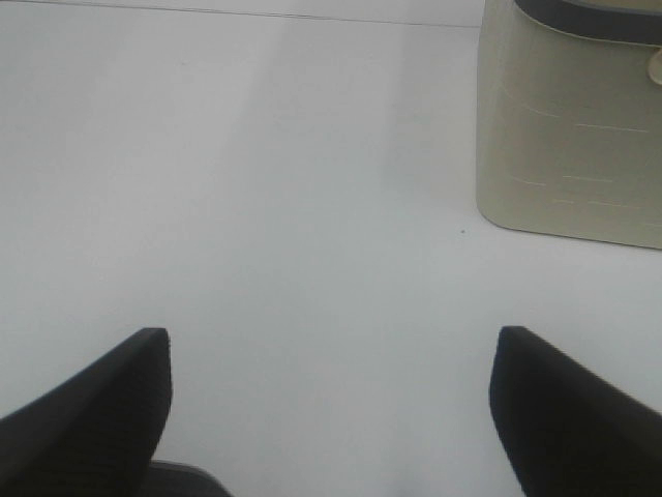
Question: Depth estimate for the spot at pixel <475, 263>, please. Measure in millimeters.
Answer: 435mm

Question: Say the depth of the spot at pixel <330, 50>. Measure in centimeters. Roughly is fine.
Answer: 64cm

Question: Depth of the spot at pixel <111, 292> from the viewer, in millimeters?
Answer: 418mm

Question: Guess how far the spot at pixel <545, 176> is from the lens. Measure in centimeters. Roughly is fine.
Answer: 40cm

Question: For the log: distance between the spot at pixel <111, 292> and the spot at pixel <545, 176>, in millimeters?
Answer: 352mm

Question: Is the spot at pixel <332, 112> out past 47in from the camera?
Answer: nope

